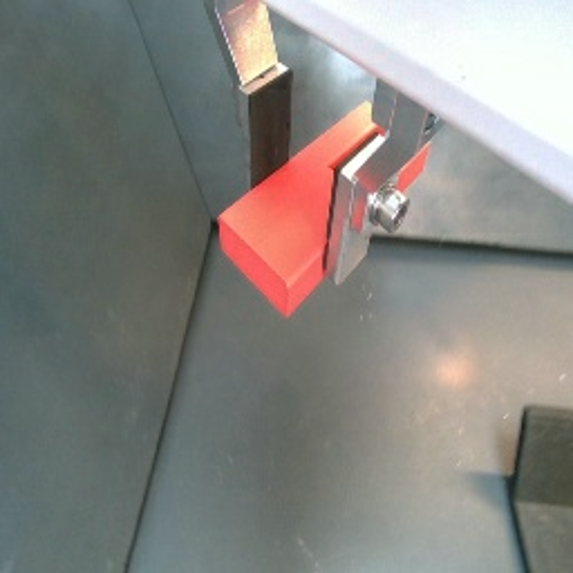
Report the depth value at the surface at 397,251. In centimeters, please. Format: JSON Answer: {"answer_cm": 29.1}
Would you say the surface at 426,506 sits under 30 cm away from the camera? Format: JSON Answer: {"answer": true}
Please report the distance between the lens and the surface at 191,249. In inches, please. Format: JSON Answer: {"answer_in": 10.6}
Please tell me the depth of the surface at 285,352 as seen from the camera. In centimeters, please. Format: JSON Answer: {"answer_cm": 24.5}
